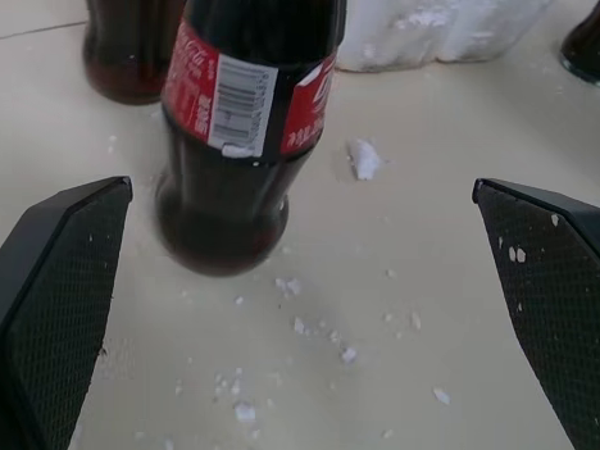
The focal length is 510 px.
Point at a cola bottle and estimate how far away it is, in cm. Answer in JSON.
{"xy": [245, 99], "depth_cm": 14.5}
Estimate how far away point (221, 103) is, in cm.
14.7
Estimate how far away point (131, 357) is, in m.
0.182
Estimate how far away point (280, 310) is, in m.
0.206
